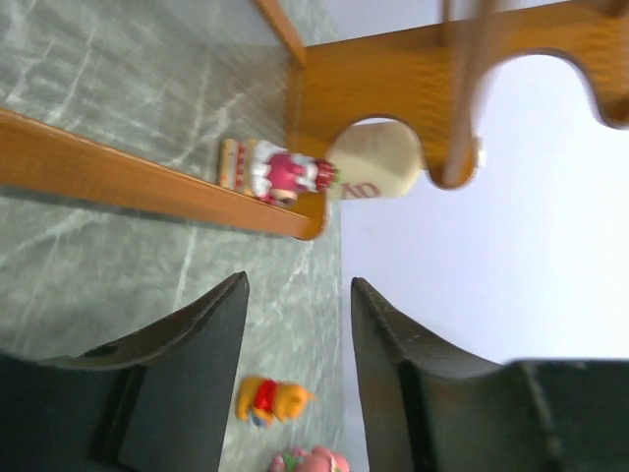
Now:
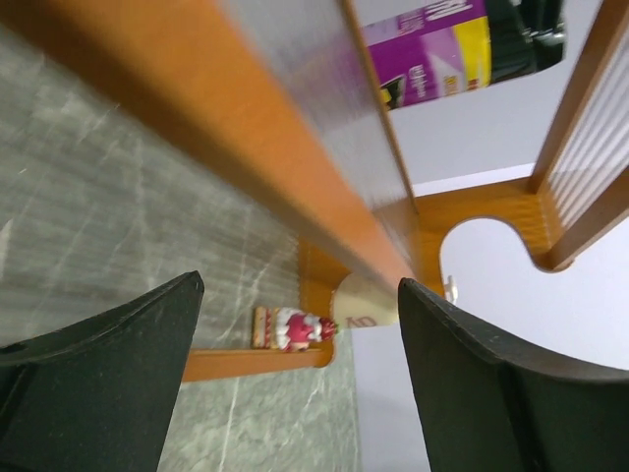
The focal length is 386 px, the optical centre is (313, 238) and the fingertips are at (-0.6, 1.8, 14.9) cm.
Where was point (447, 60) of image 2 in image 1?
out of view
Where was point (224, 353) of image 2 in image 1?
[175, 174]
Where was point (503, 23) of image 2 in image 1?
out of view
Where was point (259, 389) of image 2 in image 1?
[227, 252]
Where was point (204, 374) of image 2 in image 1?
[142, 202]
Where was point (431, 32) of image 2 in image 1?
out of view
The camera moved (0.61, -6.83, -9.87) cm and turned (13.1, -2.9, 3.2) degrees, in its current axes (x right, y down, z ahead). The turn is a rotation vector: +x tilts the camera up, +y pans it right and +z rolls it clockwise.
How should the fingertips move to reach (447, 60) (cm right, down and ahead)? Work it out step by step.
Same point in image 1: out of view, so can't triangulate
Estimated depth ≈ 25.5 cm
Right of the camera ≈ 9.0 cm
Down from the camera ≈ -11.9 cm
Offset = (right, down, depth) - fingertips = (9.0, -11.9, 25.5) - (-0.6, 1.8, 14.9) = (9.6, -13.7, 10.6) cm
Would the fingertips close on that exact spot? no
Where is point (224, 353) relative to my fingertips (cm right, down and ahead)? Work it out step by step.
Same point in image 1: (175, 174)
Lens distortion: small
Without the rotation = (175, 174) rotated by (-13.1, 2.9, -3.2) degrees = (197, 270)
Shift in y = 270 - 353 = -83 px
Pixels from centre = 270 - 238 = 32 px
Depth = (focal length · move down - pixels from centre · move ahead) / shift = (386 · (-6.83) - 32 · (-9.87)) / (-83) = (-2636.38 - (-315.84)) / (-83) = -2320.54 / (-83) = 28.0 cm
Right of the camera = (x - centre x) · depth / focal length = (224 - 313) · 28.0 / 386 = -6.5 cm
Down from the camera = (y - centre y) · depth / focal length = (353 - 238) · 28.0 / 386 = 8.3 cm
Offset = (right, down, depth) - fingertips = (-6.5, 8.3, 28.0) - (-0.6, 1.8, 14.9) = (-5.9, 6.5, 13.1) cm
Would the fingertips close on that exact spot? no
